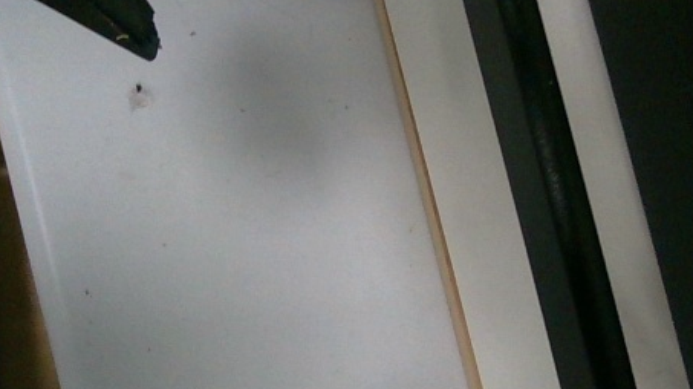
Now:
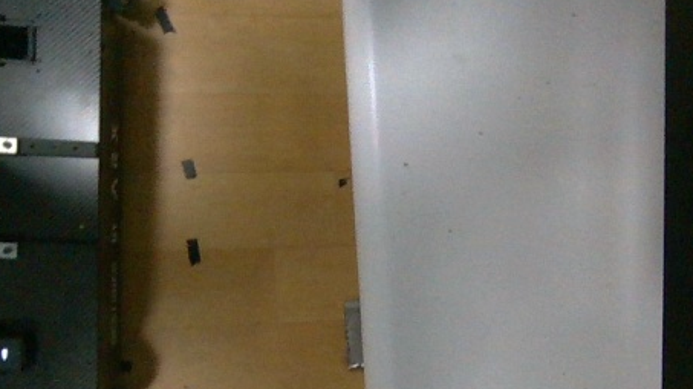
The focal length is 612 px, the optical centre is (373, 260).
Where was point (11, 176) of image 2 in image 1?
out of view
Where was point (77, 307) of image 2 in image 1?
out of view
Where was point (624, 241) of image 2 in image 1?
[343, 321]
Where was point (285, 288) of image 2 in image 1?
out of view
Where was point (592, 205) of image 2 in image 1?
[301, 293]
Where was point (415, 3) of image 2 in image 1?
[70, 131]
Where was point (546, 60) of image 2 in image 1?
[221, 159]
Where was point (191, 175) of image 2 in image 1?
hidden
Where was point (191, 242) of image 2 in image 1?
hidden
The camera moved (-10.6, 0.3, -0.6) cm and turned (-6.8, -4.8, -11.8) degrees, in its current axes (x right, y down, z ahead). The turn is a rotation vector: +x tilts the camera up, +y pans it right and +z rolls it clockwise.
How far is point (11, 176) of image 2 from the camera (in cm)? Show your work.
Match in image 1: out of view, so can't triangulate
Estimated depth ≈ 85.7 cm
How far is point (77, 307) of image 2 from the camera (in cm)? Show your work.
Match in image 1: out of view, so can't triangulate
Estimated depth ≈ 88.2 cm
